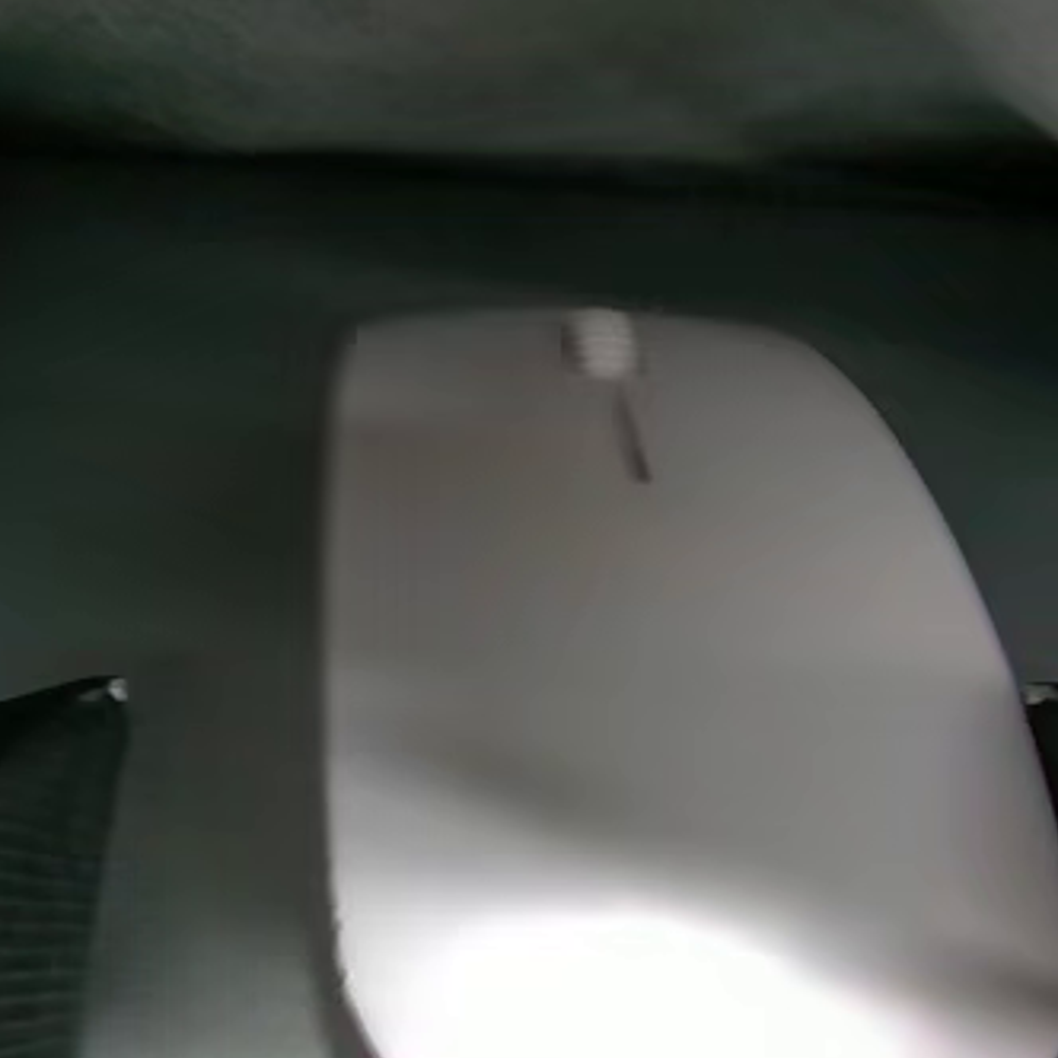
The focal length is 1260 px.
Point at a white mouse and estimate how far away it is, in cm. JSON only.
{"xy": [702, 909], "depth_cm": 8.6}
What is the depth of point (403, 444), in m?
0.113
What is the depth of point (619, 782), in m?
0.092
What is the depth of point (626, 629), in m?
0.105
